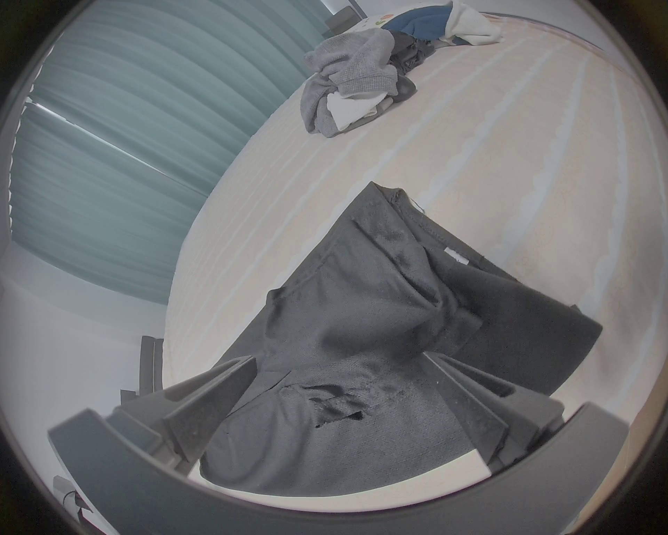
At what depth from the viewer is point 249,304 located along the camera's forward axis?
0.253 metres

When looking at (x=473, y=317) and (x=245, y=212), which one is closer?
(x=473, y=317)

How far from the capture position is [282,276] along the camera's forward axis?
22.4 centimetres

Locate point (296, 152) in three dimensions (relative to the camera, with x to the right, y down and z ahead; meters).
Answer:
(-0.082, -0.249, 0.341)

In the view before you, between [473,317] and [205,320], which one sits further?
[205,320]

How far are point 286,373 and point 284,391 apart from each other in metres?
0.018

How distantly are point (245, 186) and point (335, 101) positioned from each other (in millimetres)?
378

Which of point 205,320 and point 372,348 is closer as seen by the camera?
point 372,348

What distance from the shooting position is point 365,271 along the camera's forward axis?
15.2 centimetres

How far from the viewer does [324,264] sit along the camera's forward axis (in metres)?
0.184

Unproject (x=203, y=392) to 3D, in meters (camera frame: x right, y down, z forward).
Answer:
(-0.048, 0.046, 0.049)

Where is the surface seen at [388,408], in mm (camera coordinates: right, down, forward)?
(37, 96, 101)

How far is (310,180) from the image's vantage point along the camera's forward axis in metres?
0.261

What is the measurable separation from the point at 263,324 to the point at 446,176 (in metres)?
0.256

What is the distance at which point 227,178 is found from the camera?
807 millimetres

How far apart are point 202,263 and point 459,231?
683mm

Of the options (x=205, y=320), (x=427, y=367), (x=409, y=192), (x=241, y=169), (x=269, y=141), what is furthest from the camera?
(x=241, y=169)

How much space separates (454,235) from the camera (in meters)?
0.124

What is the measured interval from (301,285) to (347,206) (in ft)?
0.333

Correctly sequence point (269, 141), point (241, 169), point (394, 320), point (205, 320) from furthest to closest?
point (241, 169), point (269, 141), point (205, 320), point (394, 320)

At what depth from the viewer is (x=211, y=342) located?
1.020 feet

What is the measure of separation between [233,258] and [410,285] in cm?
35.0

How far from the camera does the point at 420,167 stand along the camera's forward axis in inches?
6.24
